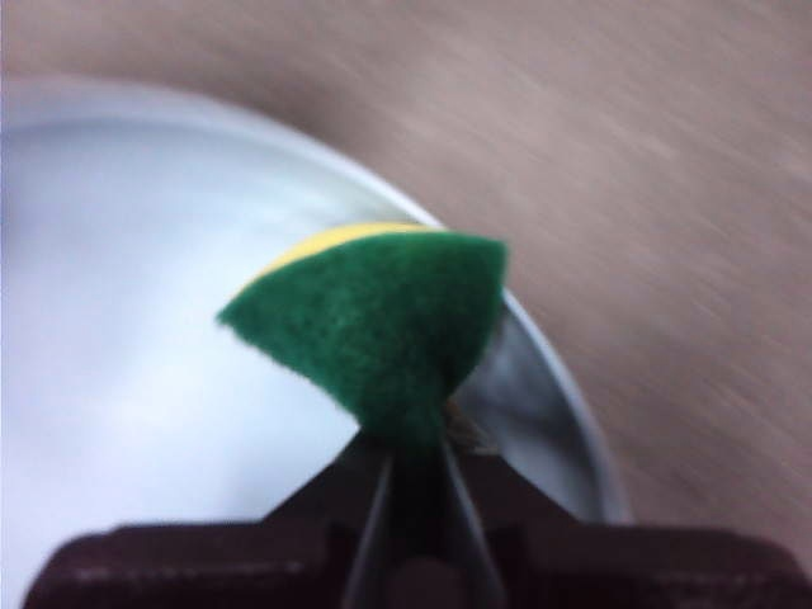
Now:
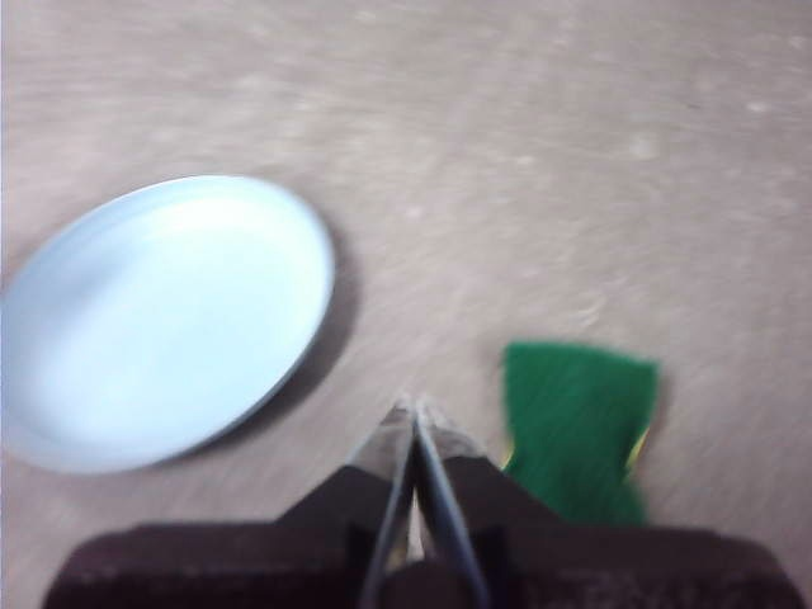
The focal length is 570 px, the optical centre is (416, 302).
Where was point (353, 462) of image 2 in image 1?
on the gripper
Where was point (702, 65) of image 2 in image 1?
out of view
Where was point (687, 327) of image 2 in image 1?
out of view
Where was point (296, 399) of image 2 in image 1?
hidden
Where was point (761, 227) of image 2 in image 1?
out of view
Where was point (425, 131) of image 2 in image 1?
[544, 82]
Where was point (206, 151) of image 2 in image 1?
[245, 51]
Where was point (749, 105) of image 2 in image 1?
out of view
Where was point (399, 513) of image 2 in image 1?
on the gripper
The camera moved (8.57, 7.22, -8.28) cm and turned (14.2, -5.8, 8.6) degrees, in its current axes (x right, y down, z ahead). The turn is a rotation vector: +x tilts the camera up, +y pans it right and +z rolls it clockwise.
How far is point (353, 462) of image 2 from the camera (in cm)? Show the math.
Same point in image 1: it moves with the camera, so can't triangulate
Depth: about 9.8 cm
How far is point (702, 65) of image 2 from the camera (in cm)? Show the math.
Same point in image 1: out of view, so can't triangulate
Depth: about 42.0 cm
